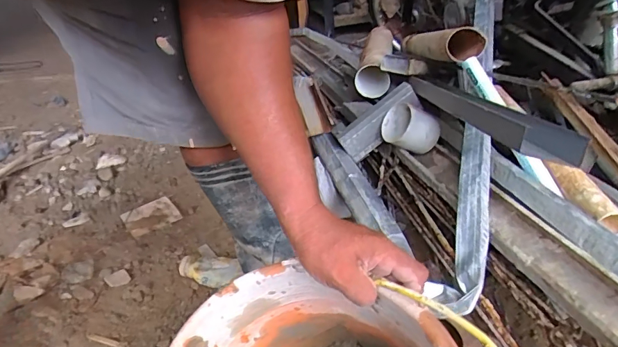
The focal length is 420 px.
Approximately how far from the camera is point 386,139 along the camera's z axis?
0.946 metres

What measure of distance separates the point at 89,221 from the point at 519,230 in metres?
0.907

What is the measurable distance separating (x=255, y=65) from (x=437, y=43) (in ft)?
2.301

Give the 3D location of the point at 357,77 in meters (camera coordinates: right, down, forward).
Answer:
(0.127, -0.250, 1.083)

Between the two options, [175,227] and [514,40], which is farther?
[514,40]

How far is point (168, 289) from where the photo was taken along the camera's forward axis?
31.21 inches

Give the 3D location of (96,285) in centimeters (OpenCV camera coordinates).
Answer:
(-40.3, 21.3, 79.1)

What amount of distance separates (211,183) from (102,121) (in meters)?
0.150

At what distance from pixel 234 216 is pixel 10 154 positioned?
1022mm

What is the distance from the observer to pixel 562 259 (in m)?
0.630

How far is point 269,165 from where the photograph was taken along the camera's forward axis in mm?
398

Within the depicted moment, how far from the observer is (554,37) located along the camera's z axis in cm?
94.7

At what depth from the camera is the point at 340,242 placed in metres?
0.377

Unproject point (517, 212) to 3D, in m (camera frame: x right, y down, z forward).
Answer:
(0.356, 0.067, 0.711)

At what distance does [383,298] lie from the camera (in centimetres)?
38.4

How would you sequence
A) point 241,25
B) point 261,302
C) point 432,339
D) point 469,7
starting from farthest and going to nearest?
point 469,7, point 261,302, point 241,25, point 432,339

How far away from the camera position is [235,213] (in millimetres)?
570

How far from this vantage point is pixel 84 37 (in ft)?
1.607

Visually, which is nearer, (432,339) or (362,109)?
(432,339)

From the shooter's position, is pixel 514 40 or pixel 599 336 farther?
pixel 514 40

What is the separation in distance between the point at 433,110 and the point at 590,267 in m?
0.478

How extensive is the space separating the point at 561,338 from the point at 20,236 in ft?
3.476

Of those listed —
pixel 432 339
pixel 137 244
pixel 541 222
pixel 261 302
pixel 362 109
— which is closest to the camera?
pixel 432 339
